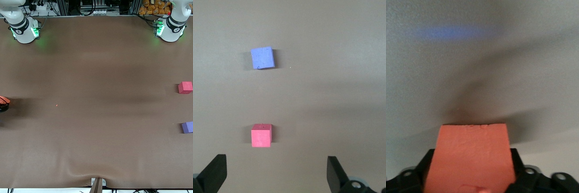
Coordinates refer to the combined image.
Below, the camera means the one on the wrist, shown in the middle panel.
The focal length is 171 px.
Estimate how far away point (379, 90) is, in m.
0.58
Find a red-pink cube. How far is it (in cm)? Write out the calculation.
Location: (260, 135)
Opposite edges: (261, 123), (261, 147)
Span in pixels = 147 − 123 = 24 px
Physical span ≈ 7.8 cm
Depth = focal length × physical span ÷ span in pixels = 171 × 7.8 ÷ 24 = 55.6 cm
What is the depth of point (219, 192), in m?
0.65
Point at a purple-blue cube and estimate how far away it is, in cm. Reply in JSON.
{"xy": [263, 58], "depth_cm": 50.3}
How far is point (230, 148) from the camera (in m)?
0.62
